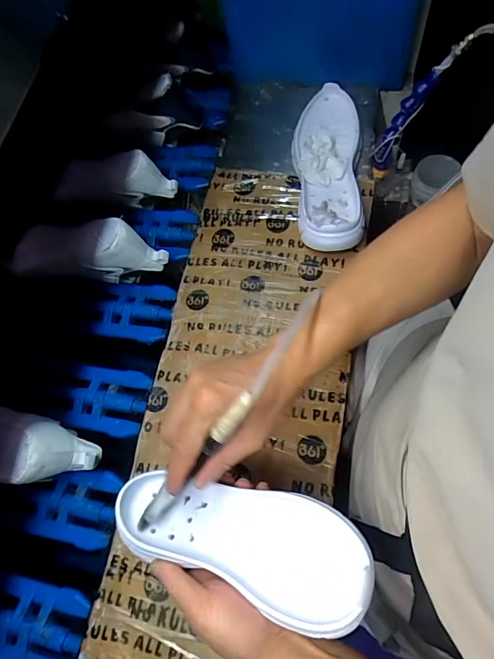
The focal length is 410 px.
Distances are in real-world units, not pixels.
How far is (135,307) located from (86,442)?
21.5 cm

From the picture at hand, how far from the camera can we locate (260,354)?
36.5cm

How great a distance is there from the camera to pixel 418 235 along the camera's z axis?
36.3 cm

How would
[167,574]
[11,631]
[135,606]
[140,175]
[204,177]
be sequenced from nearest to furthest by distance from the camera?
[167,574]
[135,606]
[11,631]
[140,175]
[204,177]

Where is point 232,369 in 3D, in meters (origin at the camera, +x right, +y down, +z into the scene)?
(-0.012, 0.033, 0.343)

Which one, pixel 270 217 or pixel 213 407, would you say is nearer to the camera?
pixel 213 407

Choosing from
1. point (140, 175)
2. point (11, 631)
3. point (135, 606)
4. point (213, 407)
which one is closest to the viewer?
point (213, 407)

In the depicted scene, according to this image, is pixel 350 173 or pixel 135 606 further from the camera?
pixel 350 173

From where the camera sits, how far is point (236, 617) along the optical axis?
318mm

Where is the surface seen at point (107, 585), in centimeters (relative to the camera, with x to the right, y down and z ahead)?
(-15.8, 29.0, 47.0)

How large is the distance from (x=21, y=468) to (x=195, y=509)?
0.22 m

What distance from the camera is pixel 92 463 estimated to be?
51.5 cm

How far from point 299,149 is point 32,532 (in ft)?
2.15

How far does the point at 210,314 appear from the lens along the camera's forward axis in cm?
57.3

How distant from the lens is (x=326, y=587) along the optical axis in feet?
1.00

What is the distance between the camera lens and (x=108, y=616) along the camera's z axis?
458 mm

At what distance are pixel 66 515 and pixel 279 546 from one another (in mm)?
332

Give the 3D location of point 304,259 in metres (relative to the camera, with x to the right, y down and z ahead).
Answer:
(0.081, -0.098, 0.585)

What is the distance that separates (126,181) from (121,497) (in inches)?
18.43

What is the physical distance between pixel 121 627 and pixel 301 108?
2.554 feet

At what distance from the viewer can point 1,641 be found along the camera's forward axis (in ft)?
1.64

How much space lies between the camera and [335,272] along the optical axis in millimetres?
571

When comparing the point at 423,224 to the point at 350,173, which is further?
the point at 350,173
